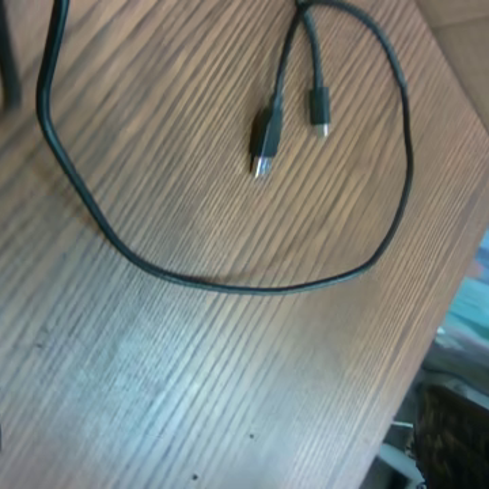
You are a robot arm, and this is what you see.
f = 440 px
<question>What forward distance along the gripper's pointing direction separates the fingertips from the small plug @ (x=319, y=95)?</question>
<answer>I'd say 21.5 cm.</answer>
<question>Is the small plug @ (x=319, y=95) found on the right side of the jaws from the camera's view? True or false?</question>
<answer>True</answer>
